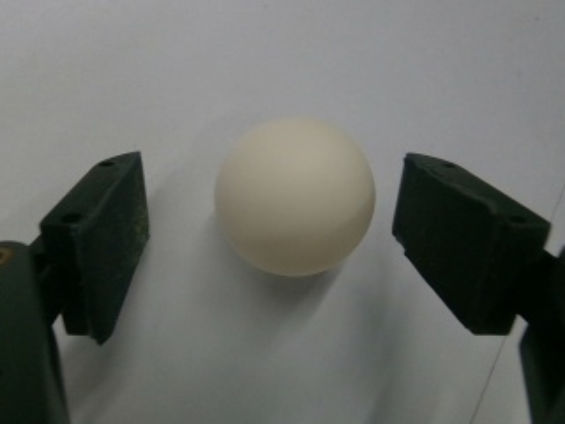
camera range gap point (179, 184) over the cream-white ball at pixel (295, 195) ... 3.0 cm
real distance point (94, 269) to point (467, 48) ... 18.3 cm
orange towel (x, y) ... Not in view
